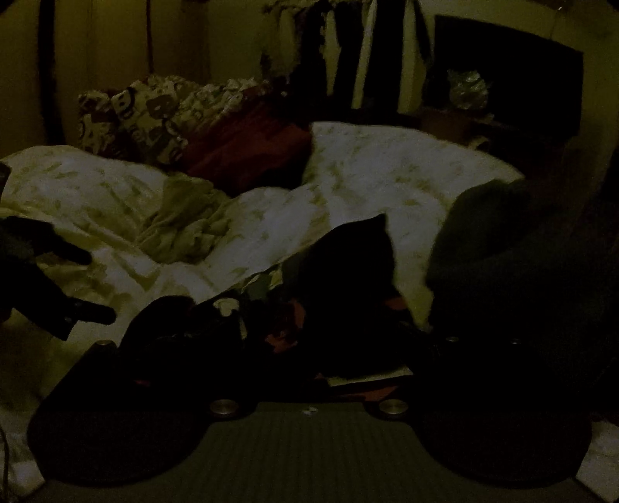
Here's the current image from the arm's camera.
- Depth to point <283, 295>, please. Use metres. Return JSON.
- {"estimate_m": 0.389}
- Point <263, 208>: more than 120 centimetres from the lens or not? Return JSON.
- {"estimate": false}
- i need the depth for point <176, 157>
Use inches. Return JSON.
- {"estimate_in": 25.8}
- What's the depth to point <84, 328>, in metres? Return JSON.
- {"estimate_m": 0.252}
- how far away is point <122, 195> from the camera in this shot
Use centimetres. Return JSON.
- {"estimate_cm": 49.9}
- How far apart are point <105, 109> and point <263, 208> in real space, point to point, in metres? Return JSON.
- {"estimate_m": 0.492}
